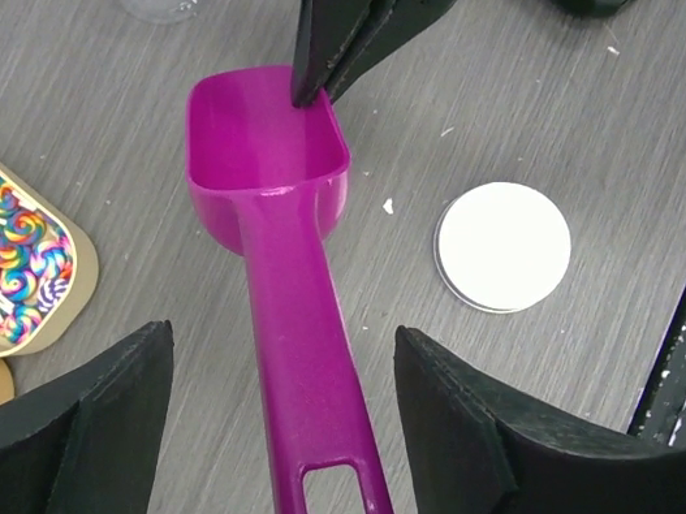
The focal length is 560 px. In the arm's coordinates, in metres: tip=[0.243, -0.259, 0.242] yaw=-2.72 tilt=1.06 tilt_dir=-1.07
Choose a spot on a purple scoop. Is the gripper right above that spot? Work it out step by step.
Purple scoop: at (292, 292)
Where the gripper would land: (281, 336)
Gap right in the picture ≈ 0.004 m
Gap up in the picture ≈ 0.010 m
Picture right, in the arm's axes = (cos(yaw), sin(yaw)) = (cos(-2.72), sin(-2.72)) = (-0.912, -0.409)
Picture up, in the arm's axes = (-sin(yaw), cos(yaw)) = (0.409, -0.912)
Move = gap right × picture right + gap up × picture up = 0.004 × (-0.912, -0.409) + 0.010 × (0.409, -0.912) = (0.000, -0.011) m
Goal = tip + move = (0.243, -0.259) + (0.000, -0.011) = (0.243, -0.270) m
Distance to move = √(0.000² + (-0.011)²) = 0.011 m
Lined up (within 0.02 m)? 0.011 < 0.02, so yes
